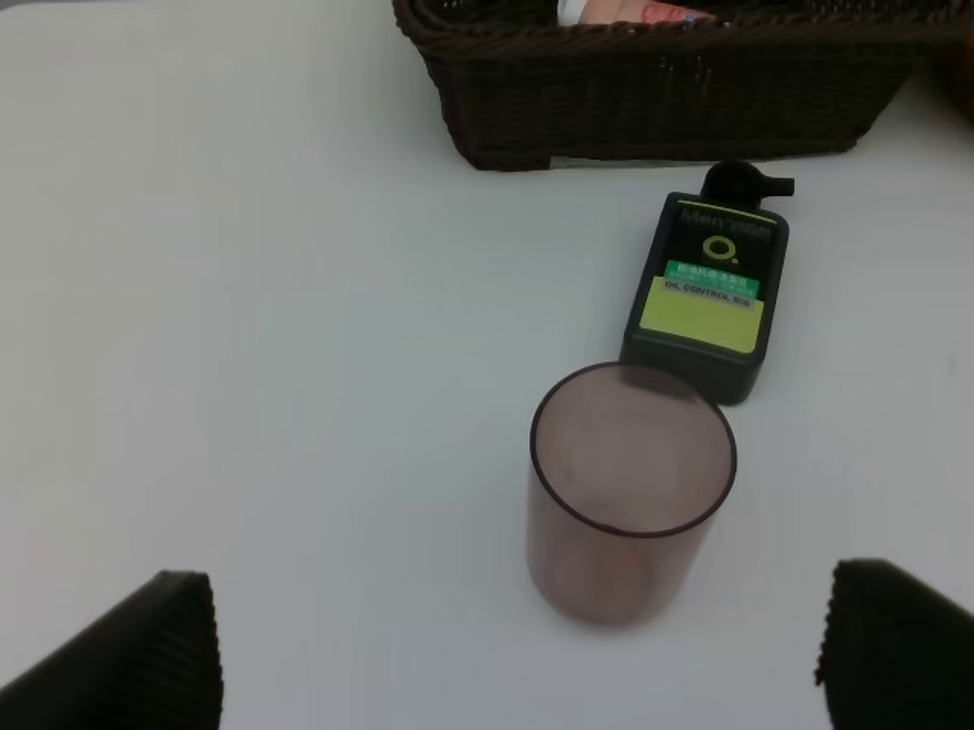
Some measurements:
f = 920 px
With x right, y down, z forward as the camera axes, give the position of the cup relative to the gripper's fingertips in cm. (5.1, 0.1, 23.7)
